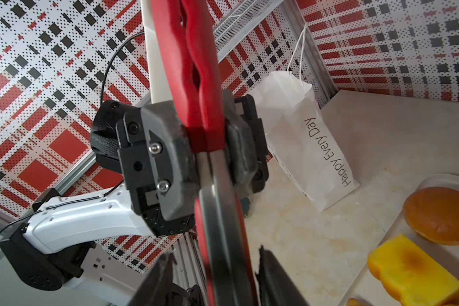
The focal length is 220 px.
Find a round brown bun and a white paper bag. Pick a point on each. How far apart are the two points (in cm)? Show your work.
Round brown bun: at (444, 215), depth ≈ 34.8 cm
White paper bag: at (304, 148), depth ≈ 45.1 cm
Offset across the image ≈ 20.7 cm
Depth offset = 45.1 - 34.8 = 10.3 cm
Straight-line distance = √(offset across the image² + depth offset²) = √(20.7² + 10.3²) = 23.1 cm
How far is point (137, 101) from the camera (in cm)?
62.6
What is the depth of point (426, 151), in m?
0.47
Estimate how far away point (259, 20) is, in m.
0.58
